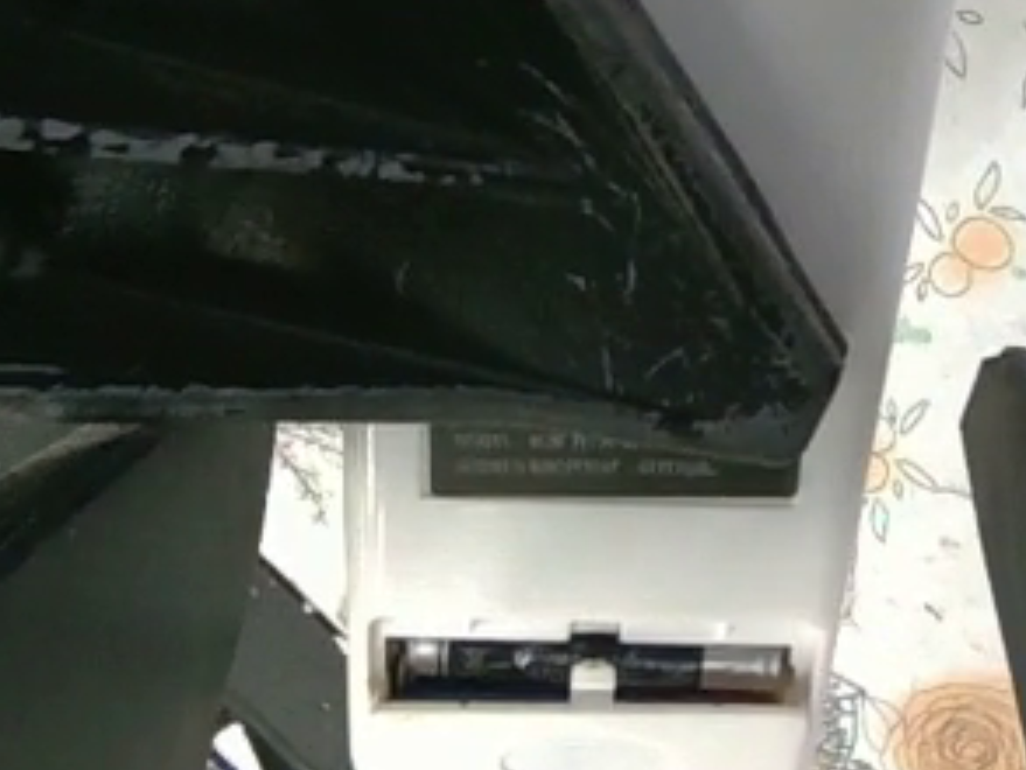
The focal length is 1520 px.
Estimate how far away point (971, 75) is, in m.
0.31
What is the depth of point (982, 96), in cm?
30.8
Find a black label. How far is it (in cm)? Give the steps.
Pixel: (541, 474)
Endpoints: (432, 459), (793, 471)
Size in pixels = √((793 - 432)² + (471 - 459)²) = 361 px
Real size ≈ 3.6 cm
Depth = focal length · real size / size in pixels = 1520 · 3.6 / 361 = 15.2 cm
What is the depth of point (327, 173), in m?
0.12
